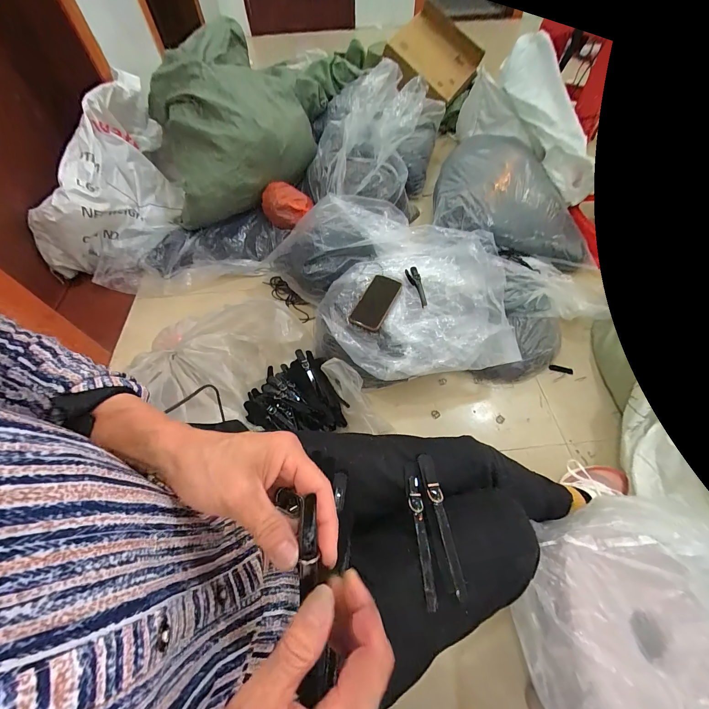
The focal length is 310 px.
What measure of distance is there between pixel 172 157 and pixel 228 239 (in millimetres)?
280

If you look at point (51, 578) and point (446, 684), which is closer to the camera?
point (51, 578)

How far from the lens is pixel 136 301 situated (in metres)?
1.030

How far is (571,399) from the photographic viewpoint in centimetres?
83.5

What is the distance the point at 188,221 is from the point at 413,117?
0.949 metres

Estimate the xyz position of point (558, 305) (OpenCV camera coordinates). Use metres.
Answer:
(0.565, -0.135, 0.863)

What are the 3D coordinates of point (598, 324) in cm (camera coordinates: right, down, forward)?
(73.4, -9.0, 93.8)

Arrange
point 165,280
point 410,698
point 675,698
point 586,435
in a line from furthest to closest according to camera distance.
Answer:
point 165,280, point 586,435, point 410,698, point 675,698

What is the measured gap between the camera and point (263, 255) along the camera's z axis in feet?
3.409

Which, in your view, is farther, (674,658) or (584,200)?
(584,200)

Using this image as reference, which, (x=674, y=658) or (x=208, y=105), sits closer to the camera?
(x=674, y=658)

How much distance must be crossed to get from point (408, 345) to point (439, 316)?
0.111 m

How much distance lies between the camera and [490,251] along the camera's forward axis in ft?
3.271

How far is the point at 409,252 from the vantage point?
917mm

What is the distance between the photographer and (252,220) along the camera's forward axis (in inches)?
43.24

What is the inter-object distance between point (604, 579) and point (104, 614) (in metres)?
0.603

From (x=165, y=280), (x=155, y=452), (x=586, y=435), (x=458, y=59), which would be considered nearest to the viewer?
(x=155, y=452)

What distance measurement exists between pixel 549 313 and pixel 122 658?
0.984 metres

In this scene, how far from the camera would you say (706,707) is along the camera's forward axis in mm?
383

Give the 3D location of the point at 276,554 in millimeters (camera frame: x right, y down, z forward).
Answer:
(-47, 120, 187)

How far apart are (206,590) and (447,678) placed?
561 millimetres

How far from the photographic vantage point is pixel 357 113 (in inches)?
46.22

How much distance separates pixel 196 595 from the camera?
210 mm
